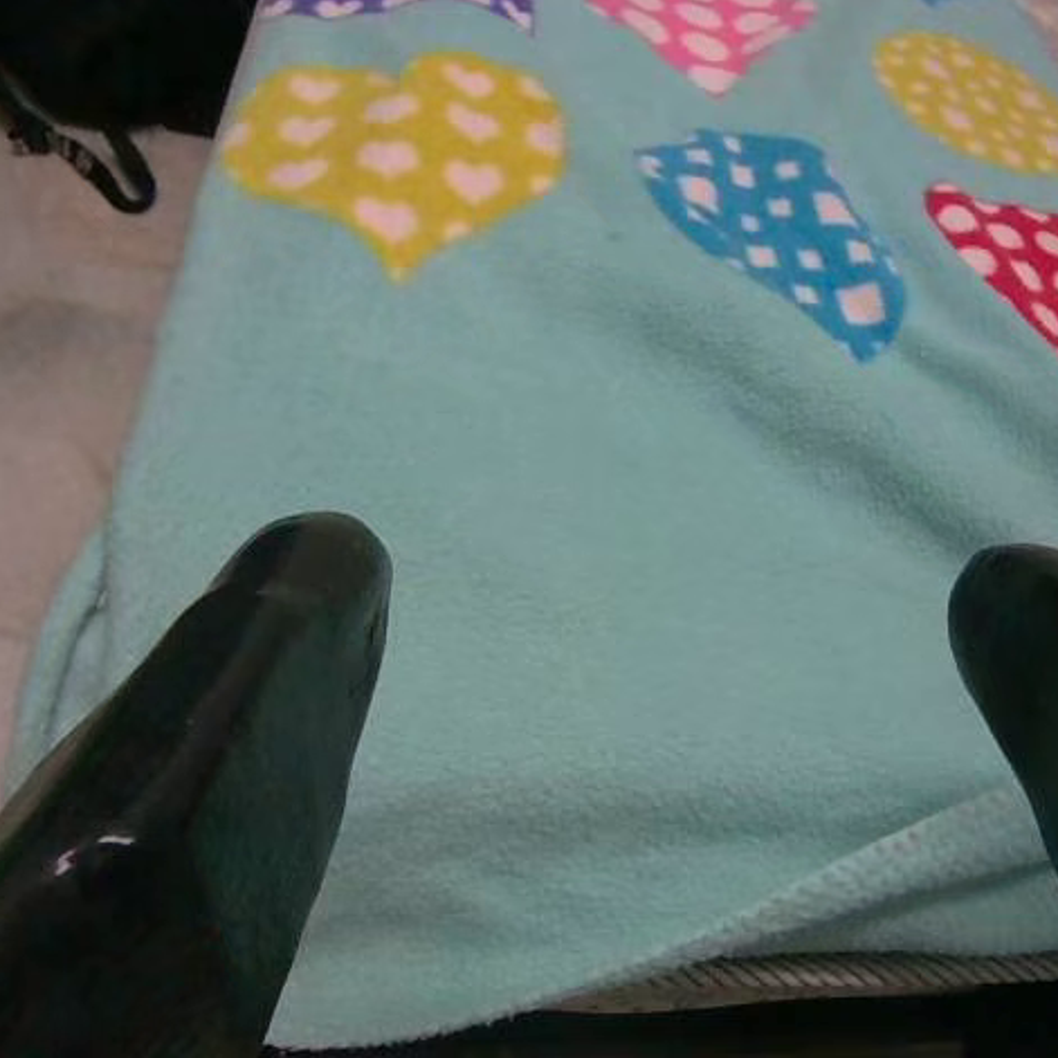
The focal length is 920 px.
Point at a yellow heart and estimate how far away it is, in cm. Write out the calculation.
Pixel: (423, 158)
Endpoints: (237, 183), (563, 150)
Size in pixels = sqrt((563 - 237)**2 + (183 - 150)**2) = 328 px
True size ~ 12.1 cm
Distance = focal length * true size / size in pixels = 920 * 12.1 / 328 = 33.9 cm
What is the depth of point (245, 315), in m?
0.271
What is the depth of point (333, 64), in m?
0.361
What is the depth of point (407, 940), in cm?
20.0
